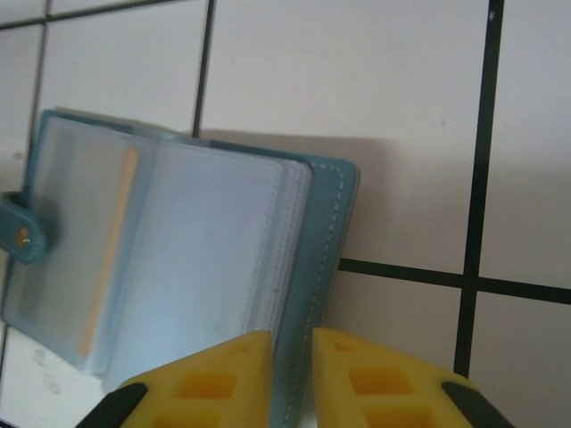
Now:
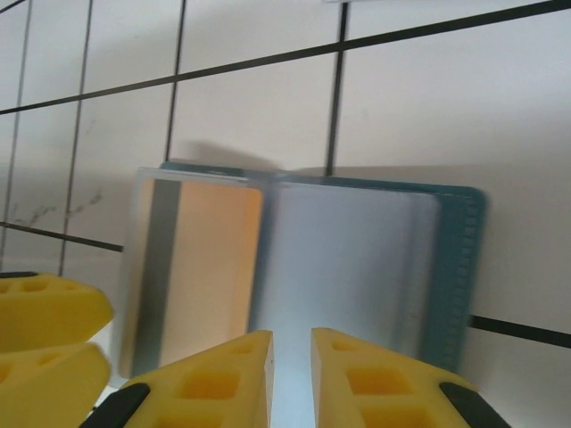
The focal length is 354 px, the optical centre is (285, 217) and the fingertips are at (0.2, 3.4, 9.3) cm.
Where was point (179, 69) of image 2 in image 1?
[50, 8]
